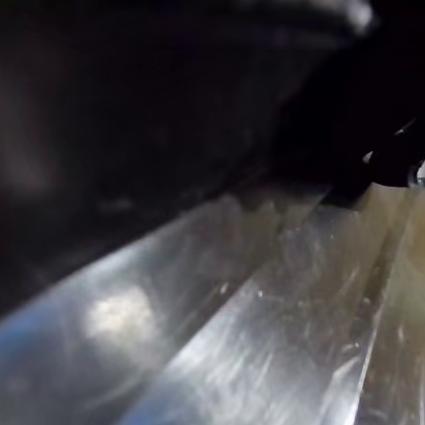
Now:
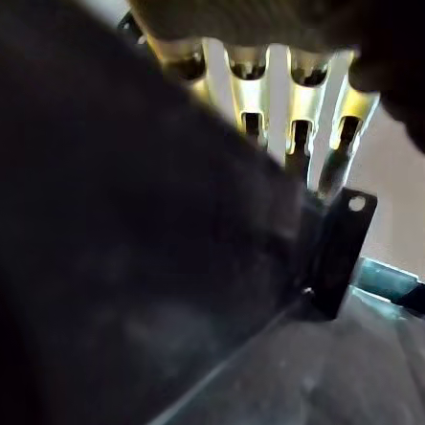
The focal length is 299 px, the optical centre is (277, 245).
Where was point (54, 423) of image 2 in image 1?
on the gripper
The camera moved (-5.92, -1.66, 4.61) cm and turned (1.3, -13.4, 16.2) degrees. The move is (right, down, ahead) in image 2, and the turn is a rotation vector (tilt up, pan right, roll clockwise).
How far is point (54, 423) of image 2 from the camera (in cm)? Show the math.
Match in image 1: it moves with the camera, so can't triangulate
Estimated depth ≈ 4.2 cm
